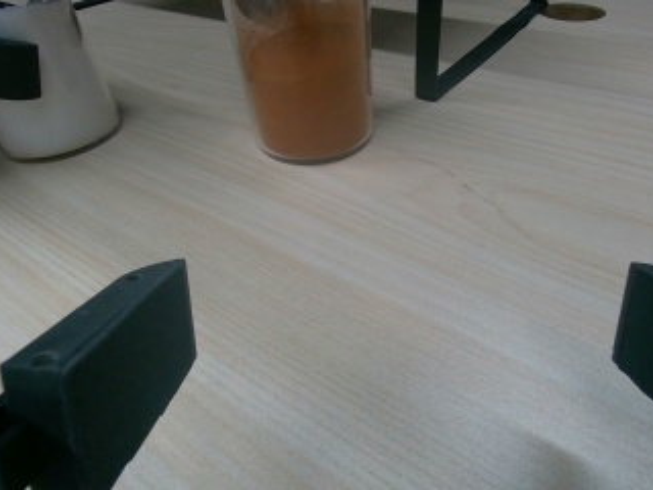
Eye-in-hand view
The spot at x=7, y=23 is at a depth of 27.3 cm.
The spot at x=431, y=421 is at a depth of 14.8 cm.
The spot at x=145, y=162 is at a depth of 30.3 cm.
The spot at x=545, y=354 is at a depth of 15.9 cm.
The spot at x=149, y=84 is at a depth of 40.7 cm.
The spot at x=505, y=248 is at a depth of 20.2 cm.
